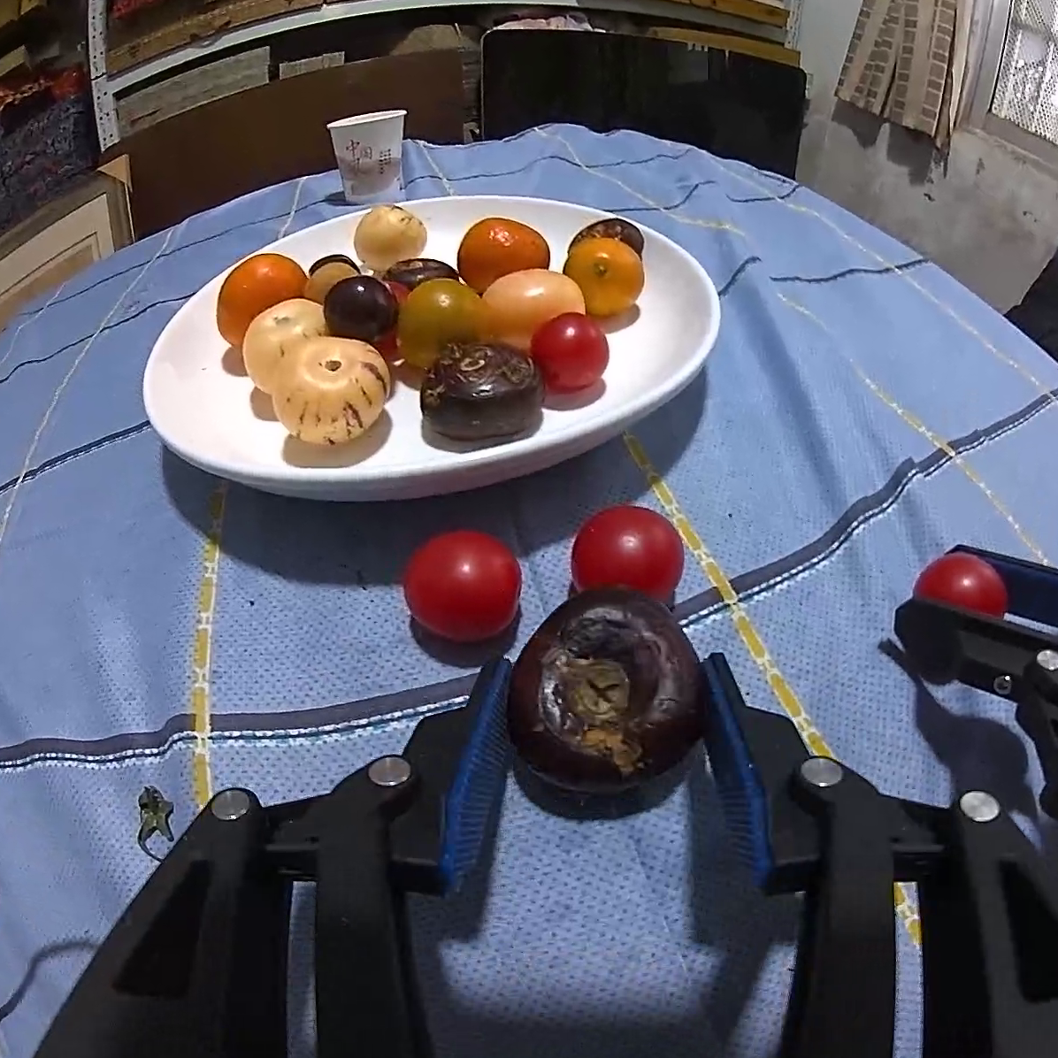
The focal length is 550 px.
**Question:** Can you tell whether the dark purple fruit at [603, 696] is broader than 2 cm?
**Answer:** Yes.

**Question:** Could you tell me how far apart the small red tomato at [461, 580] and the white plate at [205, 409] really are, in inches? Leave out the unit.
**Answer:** 5.8

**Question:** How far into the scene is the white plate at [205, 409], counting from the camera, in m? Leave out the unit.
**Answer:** 0.174

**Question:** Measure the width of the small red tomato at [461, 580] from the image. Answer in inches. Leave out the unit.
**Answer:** 1.2

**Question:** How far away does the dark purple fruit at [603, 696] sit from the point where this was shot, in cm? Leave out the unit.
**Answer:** 10.7

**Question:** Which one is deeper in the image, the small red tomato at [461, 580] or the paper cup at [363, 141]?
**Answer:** paper cup

